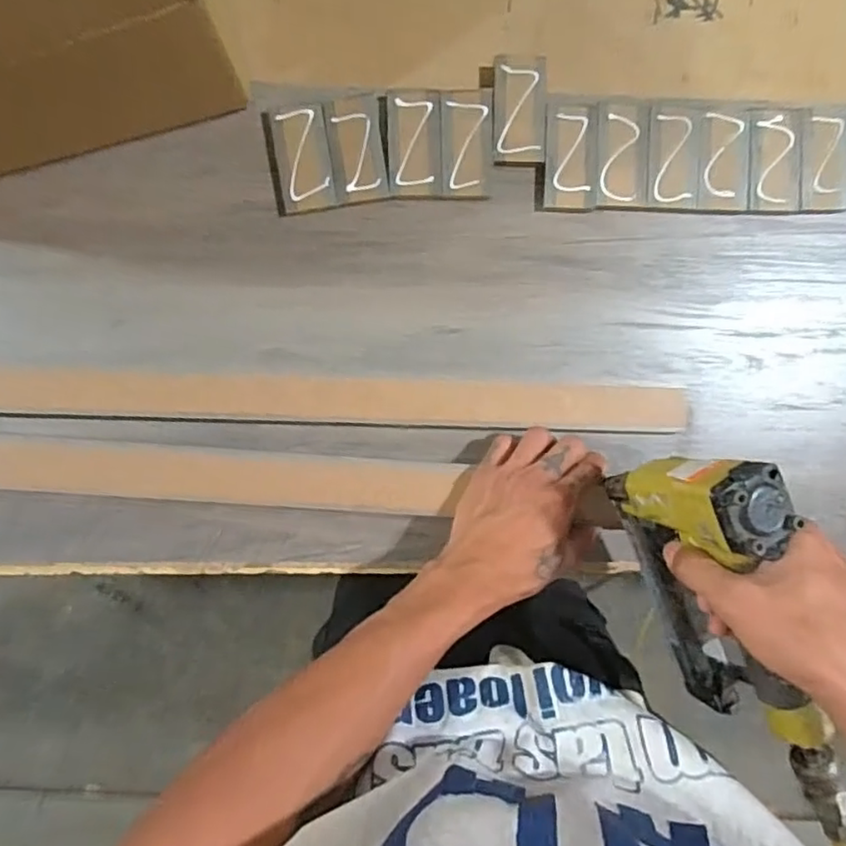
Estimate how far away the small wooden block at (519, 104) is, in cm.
47.0
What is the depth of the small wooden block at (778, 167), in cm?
48.4
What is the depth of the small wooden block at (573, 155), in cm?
47.3
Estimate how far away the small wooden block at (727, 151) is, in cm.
48.2
